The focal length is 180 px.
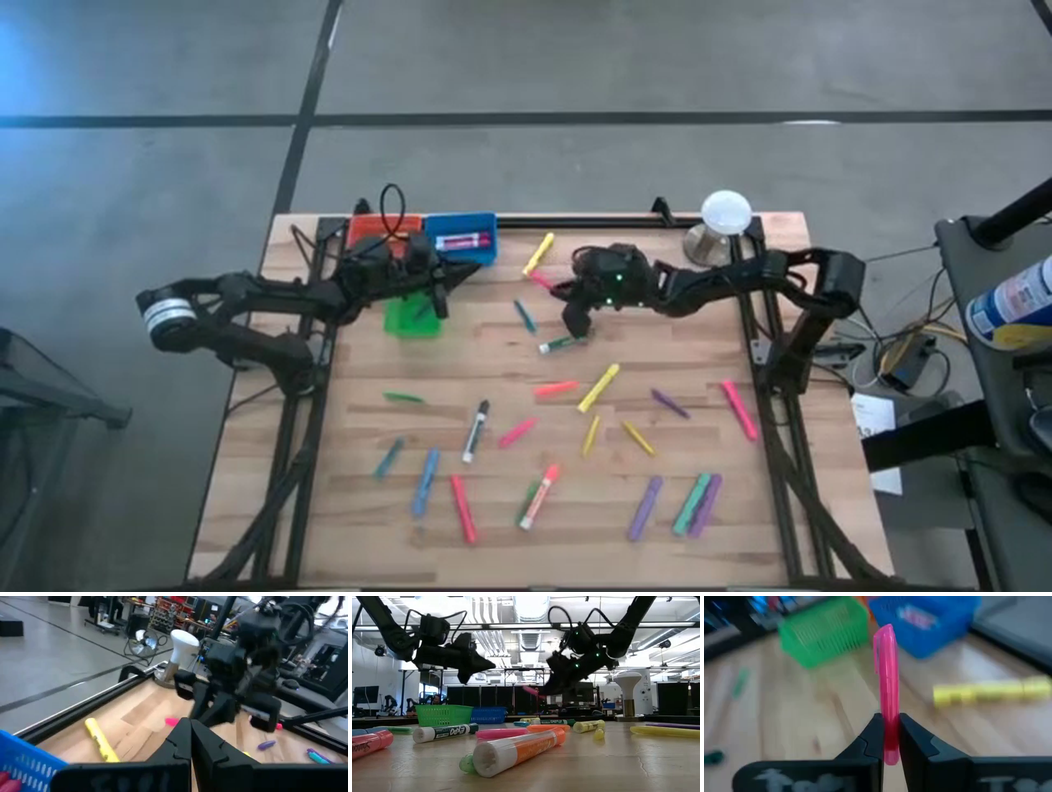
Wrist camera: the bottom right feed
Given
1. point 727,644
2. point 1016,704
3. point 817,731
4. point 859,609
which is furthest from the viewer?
point 727,644

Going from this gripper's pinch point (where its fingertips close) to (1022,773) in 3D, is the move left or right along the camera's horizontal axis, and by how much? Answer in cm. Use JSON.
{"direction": "right", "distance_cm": 1.9}

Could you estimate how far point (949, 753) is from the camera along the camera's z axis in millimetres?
62

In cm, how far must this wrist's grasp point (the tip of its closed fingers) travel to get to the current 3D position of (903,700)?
12.3

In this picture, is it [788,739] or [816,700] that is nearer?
[788,739]

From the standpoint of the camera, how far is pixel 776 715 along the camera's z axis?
26.3 centimetres

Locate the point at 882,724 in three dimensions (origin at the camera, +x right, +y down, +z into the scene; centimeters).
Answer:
(0.3, 1.6, 8.7)

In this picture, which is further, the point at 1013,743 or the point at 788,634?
the point at 788,634

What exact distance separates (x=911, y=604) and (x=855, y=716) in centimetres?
26.0

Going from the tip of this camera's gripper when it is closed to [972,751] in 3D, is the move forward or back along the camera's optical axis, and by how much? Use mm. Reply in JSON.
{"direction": "forward", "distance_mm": 63}

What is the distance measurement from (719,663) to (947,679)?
19.68 inches

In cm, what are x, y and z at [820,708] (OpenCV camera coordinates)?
(-8.0, 2.4, 25.2)

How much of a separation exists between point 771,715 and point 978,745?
0.276 meters

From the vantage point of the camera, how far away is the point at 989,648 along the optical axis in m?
0.253

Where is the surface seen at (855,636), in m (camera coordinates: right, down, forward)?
(-0.037, -0.097, 0.310)

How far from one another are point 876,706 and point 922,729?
152mm

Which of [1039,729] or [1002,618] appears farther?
[1002,618]

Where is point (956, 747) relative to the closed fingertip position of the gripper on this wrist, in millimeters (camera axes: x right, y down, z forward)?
(70, 37, 69)

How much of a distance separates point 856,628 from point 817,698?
13.3 cm

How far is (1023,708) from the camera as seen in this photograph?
0.187m

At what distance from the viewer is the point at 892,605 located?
1.125 feet

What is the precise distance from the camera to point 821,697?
267 mm

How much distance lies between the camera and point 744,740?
244mm

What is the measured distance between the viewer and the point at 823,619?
1.191 feet

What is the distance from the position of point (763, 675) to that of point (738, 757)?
0.552 ft

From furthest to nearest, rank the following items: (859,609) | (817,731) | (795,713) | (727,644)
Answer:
(727,644)
(859,609)
(795,713)
(817,731)

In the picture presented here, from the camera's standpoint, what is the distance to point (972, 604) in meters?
0.236
